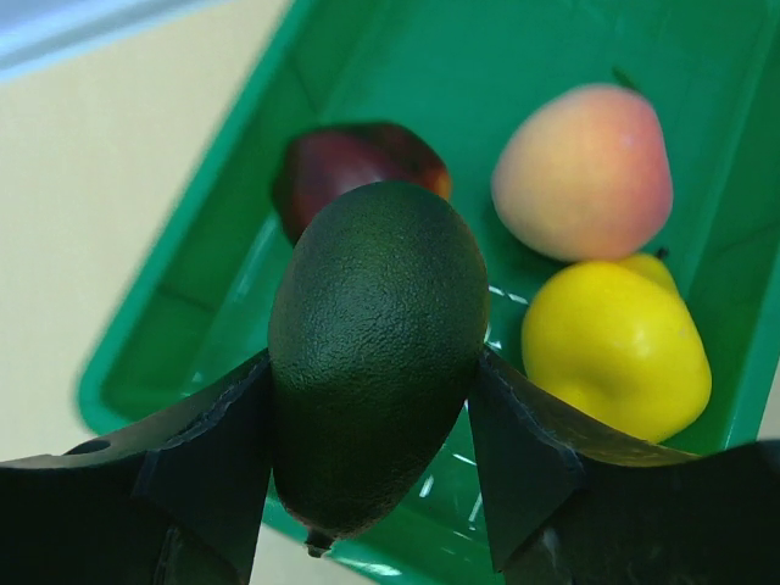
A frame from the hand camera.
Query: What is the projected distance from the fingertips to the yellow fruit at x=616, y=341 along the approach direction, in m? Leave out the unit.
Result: 0.015
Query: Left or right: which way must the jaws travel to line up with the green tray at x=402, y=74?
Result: right
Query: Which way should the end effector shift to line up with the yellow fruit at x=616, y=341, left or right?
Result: right
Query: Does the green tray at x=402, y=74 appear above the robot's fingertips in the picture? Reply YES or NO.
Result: YES
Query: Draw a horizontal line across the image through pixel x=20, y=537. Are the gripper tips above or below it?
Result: above
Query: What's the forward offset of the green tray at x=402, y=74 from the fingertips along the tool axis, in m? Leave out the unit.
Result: 0.203
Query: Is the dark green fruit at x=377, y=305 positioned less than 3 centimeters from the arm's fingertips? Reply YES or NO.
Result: NO
